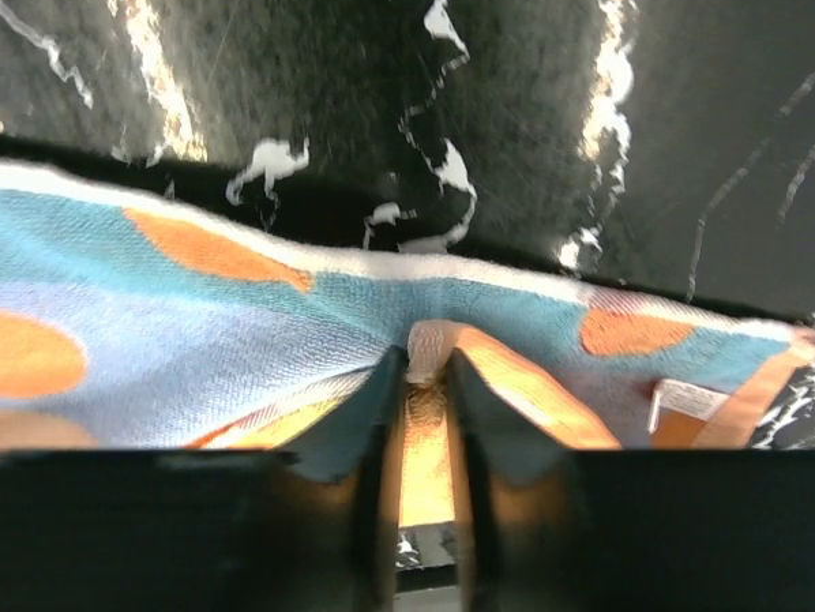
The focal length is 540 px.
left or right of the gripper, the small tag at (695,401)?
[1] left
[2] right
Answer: [2]
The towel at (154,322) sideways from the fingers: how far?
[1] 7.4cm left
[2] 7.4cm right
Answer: [1]
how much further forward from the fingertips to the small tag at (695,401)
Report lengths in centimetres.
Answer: 1.8cm.
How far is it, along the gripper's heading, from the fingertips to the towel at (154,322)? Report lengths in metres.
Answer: 0.007m.
